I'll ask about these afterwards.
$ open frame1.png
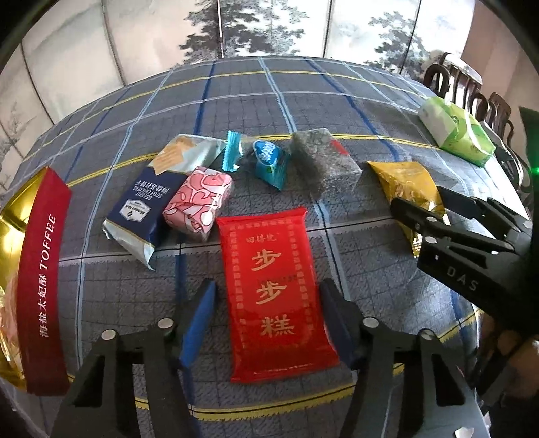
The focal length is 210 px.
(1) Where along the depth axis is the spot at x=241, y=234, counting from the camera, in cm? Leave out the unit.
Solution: 12.5
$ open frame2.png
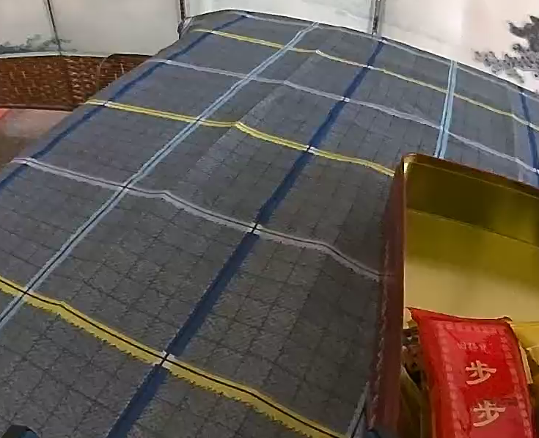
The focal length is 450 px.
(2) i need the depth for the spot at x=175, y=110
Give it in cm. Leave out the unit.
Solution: 40.7
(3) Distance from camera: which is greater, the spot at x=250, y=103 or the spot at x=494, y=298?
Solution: spot at x=250, y=103
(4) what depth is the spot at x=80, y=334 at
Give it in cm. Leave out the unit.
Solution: 22.3
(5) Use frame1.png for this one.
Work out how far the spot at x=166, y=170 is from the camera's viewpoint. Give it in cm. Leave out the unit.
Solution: 15.1
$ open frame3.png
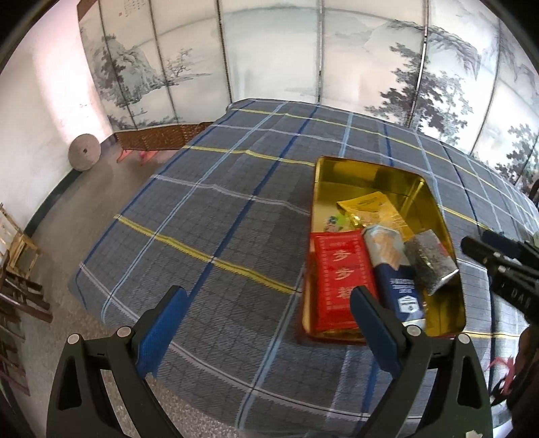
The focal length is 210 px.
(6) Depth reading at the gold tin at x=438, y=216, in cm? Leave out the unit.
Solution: 20.3
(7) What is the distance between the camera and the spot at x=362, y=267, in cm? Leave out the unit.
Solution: 17.8
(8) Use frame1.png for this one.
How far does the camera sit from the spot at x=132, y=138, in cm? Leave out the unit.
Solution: 20.3
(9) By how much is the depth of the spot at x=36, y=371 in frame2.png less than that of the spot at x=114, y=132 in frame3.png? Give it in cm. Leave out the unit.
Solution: 128.3
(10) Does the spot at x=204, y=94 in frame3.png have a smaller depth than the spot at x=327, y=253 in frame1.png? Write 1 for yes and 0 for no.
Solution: 0
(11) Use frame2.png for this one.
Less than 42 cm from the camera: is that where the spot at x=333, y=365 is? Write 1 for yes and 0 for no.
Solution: 1
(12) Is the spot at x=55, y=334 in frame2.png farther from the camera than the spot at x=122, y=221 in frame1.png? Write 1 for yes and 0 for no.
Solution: 1
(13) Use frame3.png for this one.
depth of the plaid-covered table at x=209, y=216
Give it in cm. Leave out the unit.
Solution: 27.9
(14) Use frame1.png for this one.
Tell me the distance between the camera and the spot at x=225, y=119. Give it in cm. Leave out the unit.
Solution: 21.0
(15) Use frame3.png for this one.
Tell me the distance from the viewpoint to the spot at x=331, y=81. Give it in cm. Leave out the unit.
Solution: 80.8
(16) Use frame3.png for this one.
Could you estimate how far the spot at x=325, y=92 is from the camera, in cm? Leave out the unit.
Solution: 87.0
